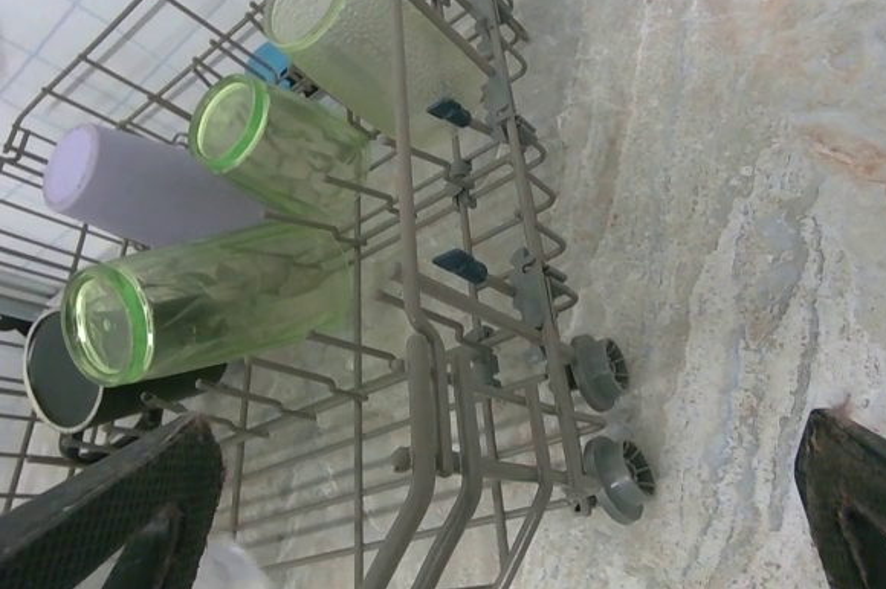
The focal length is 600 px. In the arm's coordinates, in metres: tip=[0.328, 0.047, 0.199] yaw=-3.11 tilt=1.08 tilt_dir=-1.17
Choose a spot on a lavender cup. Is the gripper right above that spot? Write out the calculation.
Lavender cup: pixel (136, 188)
Where the gripper would land: (787, 512)
Error right in the image ≈ -0.313 m
Error up in the image ≈ 0.190 m
Image right, in the arm's axes = (cos(yaw), sin(yaw)) = (cos(-3.11), sin(-3.11)) = (-1.000, -0.032)
Image up, in the arm's axes = (-sin(yaw), cos(yaw)) = (0.032, -1.000)
Move = error right × image right + error up × image up = -0.313 × (-1.000, -0.032) + 0.190 × (0.032, -1.000) = (0.319, -0.180) m
Goal = tip + move = (0.328, 0.047) + (0.319, -0.180) = (0.647, -0.133) m
Length of the move = √(0.319² + (-0.180)²) = 0.366 m
Lined up (within 0.02 m)? 0.366 ≥ 0.02, so no
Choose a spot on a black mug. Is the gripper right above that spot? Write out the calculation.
Black mug: pixel (61, 373)
Where the gripper would land: (787, 512)
Error right in the image ≈ -0.377 m
Error up in the image ≈ 0.086 m
Image right, in the arm's axes = (cos(yaw), sin(yaw)) = (cos(-3.11), sin(-3.11)) = (-1.000, -0.032)
Image up, in the arm's axes = (-sin(yaw), cos(yaw)) = (0.032, -1.000)
Move = error right × image right + error up × image up = -0.377 × (-1.000, -0.032) + 0.086 × (0.032, -1.000) = (0.380, -0.074) m
Goal = tip + move = (0.328, 0.047) + (0.380, -0.074) = (0.708, -0.027) m
Length of the move = √(0.380² + (-0.074)²) = 0.387 m
Lined up (within 0.02 m)? 0.387 ≥ 0.02, so no
